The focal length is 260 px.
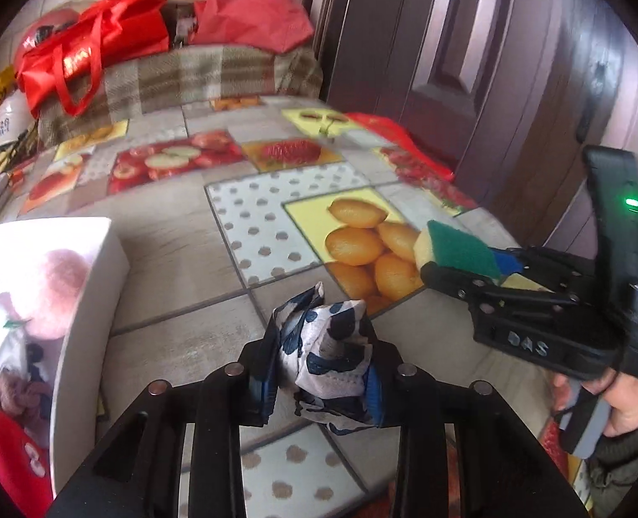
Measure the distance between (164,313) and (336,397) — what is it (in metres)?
0.111

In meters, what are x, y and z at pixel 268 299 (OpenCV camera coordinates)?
(-0.031, 0.025, 0.153)

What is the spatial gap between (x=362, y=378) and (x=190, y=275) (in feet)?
0.411

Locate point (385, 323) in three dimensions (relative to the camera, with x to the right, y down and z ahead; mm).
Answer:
(41, 41, 154)

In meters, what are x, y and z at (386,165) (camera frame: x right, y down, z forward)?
(0.086, -0.118, 0.304)

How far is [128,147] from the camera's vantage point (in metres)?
0.262

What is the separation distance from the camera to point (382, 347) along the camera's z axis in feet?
0.298

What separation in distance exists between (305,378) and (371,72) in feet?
2.565

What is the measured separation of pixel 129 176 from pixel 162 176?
0.156ft

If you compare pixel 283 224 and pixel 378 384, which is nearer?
pixel 378 384

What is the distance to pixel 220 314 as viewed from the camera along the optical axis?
14.0cm

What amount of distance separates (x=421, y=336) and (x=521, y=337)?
7.1 centimetres

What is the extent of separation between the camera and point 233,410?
0.206 feet

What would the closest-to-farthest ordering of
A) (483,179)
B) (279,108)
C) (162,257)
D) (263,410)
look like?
(263,410) → (162,257) → (279,108) → (483,179)

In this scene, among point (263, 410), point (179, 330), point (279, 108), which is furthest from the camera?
point (279, 108)

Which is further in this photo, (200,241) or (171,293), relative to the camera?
(200,241)

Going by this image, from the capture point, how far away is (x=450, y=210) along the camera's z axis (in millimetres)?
256

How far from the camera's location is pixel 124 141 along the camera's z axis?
0.276 metres

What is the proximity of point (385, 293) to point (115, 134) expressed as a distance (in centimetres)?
47.0

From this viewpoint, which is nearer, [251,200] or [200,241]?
[200,241]

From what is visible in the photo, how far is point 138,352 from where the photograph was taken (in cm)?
11.0

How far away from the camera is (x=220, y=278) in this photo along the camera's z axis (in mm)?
157

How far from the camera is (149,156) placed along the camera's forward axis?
248 mm
